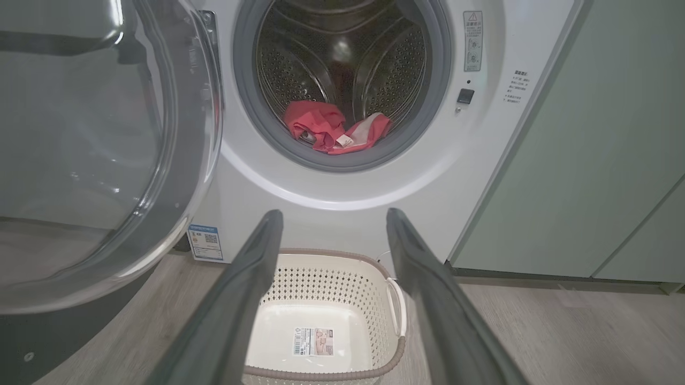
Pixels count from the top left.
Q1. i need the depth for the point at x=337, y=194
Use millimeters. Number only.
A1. 564

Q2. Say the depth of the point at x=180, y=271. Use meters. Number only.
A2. 0.684

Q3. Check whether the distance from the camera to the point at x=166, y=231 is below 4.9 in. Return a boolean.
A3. false

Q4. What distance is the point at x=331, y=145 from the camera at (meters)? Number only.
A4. 0.564

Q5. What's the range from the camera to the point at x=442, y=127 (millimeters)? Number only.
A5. 479

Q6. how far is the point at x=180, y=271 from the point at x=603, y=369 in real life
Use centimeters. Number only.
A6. 110.0

